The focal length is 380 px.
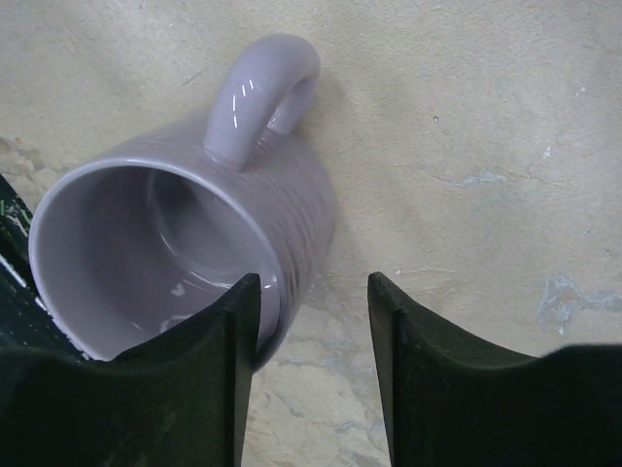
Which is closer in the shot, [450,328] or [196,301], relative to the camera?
[450,328]

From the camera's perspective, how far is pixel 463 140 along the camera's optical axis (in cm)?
17.6

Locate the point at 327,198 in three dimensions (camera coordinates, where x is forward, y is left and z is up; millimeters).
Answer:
(183, -5, 19)

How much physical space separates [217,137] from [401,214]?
0.110 meters

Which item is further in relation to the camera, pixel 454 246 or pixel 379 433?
pixel 379 433

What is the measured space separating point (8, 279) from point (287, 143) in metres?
0.213

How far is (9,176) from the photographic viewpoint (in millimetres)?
217

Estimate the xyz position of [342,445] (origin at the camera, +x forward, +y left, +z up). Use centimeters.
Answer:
(26.5, -1.8, -14.4)

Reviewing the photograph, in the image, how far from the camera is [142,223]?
18.4cm

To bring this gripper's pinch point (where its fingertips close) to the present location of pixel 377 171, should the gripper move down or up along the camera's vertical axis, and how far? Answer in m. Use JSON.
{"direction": "up", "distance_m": 0.048}

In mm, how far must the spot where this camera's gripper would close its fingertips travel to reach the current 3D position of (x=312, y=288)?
69

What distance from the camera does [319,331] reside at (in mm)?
229

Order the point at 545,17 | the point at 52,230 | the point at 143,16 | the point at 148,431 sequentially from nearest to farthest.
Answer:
the point at 148,431
the point at 52,230
the point at 545,17
the point at 143,16

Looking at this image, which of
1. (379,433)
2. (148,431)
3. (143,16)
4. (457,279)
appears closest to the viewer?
(148,431)

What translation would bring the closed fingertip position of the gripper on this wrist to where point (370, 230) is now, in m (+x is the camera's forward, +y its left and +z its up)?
(0.049, -0.029, 0.020)

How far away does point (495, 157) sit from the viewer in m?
0.177

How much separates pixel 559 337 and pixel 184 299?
0.202m

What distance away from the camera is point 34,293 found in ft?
0.805

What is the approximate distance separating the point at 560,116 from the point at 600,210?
0.051 meters

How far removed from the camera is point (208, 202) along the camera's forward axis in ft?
0.641

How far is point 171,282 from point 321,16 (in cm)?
14.3

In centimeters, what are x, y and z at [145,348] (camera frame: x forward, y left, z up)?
(7.8, 3.6, -2.3)

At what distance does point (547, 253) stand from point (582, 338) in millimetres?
57

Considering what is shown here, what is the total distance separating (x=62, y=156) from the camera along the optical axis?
0.678 feet

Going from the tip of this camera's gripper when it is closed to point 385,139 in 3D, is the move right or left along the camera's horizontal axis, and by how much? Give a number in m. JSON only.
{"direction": "right", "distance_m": 0.033}

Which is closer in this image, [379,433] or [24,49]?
[24,49]

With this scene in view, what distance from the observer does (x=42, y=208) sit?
0.120 meters
